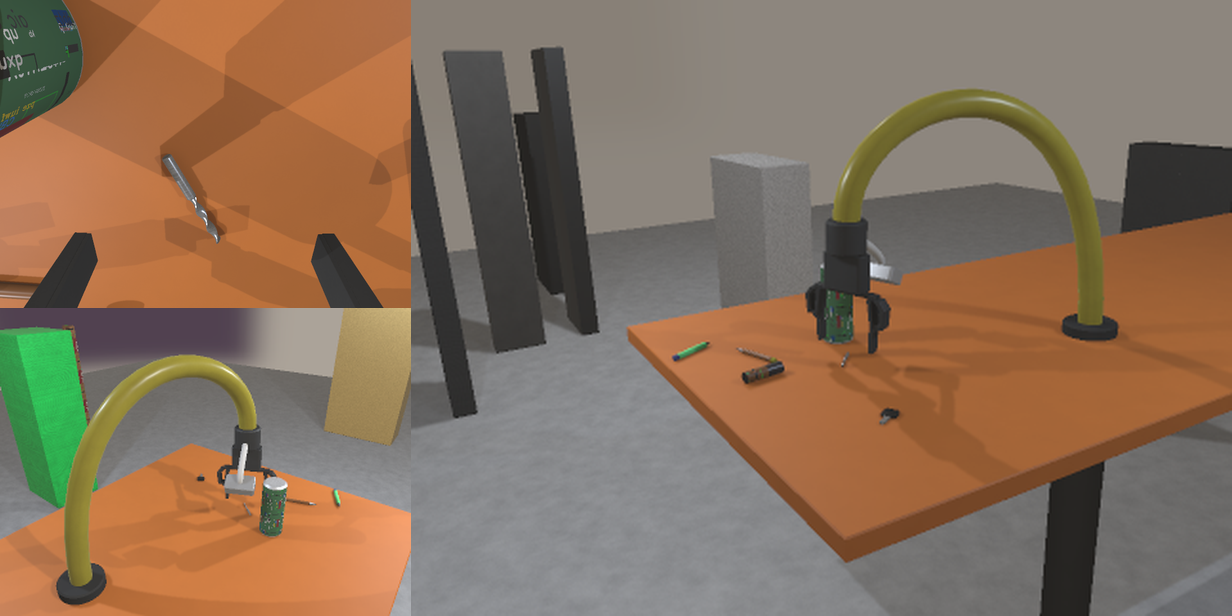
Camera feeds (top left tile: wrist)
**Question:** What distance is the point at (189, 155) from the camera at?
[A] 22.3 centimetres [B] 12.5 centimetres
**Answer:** B

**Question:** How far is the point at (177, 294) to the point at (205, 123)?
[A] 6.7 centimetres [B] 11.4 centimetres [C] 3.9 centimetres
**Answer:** B

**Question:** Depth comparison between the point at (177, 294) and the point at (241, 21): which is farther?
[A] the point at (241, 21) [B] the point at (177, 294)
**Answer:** B

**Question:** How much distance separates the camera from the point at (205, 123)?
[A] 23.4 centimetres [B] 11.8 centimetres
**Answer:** B

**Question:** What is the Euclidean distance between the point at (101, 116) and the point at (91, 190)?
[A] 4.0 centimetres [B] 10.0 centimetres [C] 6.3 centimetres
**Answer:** A

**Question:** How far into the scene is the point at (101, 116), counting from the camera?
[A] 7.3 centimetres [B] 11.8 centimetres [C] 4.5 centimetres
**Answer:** B

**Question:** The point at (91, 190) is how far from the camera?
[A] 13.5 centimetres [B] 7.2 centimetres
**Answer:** A

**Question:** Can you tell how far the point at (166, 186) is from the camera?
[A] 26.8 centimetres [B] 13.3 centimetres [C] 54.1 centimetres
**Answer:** B

